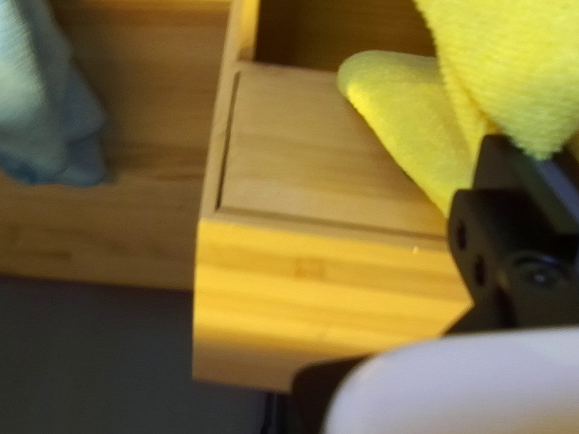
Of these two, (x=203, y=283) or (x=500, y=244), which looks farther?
(x=203, y=283)

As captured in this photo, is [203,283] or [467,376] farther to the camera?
[203,283]

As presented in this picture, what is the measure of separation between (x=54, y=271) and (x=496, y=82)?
2.028ft

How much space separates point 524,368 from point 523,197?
60 millimetres

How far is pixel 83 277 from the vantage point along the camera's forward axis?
69.1cm

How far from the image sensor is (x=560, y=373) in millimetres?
75

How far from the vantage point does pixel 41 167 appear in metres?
0.429

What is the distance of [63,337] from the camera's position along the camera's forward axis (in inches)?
27.58

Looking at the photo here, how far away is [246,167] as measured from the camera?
274 mm

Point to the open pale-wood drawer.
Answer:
(322, 164)

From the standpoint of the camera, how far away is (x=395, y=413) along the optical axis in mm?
71

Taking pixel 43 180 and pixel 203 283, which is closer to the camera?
pixel 203 283

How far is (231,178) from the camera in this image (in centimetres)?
27.1

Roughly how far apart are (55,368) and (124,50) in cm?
39.6

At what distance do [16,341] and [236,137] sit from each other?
0.511 metres

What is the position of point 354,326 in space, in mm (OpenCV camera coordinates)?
(30, 51, 329)

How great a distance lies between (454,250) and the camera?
0.484ft

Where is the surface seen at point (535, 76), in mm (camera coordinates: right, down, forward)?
(44, -26, 130)
